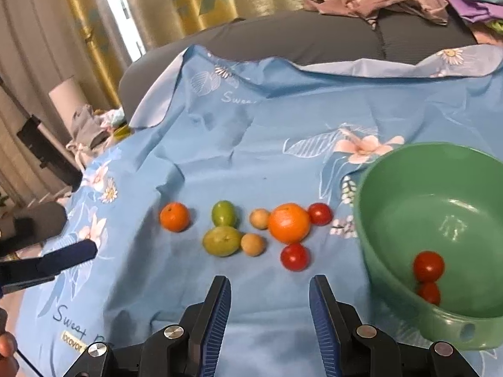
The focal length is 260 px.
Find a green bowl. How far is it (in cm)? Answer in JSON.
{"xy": [450, 200], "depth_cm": 26.2}
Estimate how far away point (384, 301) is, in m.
0.199
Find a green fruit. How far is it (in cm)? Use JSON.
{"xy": [222, 240], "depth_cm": 28.9}
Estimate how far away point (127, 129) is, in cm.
74.7
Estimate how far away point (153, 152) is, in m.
0.512
